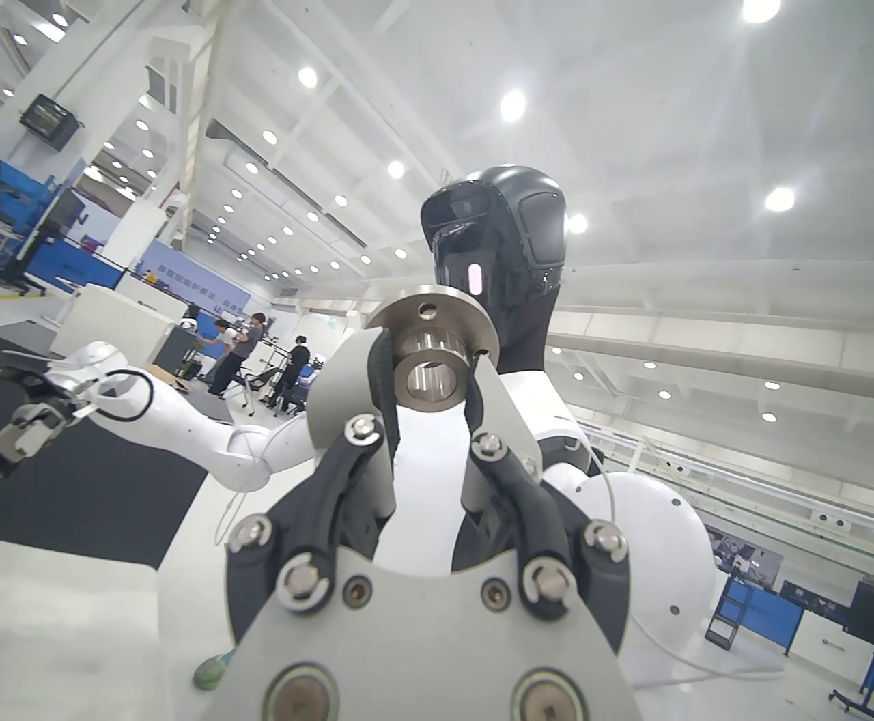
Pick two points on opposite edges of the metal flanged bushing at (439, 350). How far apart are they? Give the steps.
True span ~ 4.9 cm
Endpoints: (415, 289), (460, 401)
Span in the image = sqrt((460 - 415)**2 + (401 - 289)**2) = 121 px
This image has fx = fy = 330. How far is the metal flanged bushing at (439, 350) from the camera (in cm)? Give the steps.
Distance = focal length * true span / span in the image = 330 * 4.9 / 121 = 13.4 cm
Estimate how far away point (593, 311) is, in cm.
633.6
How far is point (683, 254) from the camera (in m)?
4.797
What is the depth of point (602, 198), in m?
4.561
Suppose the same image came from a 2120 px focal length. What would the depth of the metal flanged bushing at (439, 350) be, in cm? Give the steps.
Distance = focal length * true span / span in the image = 2120 * 4.9 / 121 = 85.9 cm
